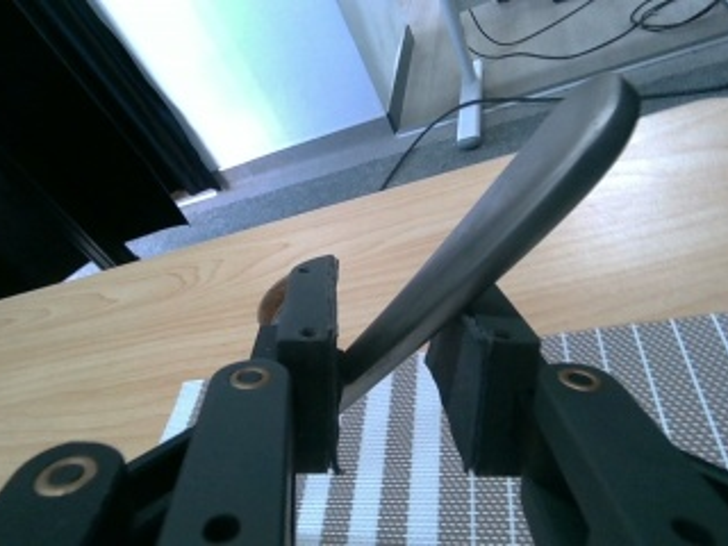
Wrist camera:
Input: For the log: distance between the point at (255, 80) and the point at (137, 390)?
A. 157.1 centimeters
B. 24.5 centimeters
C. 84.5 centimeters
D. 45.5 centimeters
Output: A
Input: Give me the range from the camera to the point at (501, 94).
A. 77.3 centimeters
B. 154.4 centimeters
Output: B
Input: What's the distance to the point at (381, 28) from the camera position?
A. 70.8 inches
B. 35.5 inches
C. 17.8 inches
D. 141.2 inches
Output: A
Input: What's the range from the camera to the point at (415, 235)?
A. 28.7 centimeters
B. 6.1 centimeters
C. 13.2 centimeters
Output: A
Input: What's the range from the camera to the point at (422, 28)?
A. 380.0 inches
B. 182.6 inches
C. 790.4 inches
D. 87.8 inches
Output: D
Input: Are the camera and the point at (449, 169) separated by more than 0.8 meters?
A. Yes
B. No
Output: A
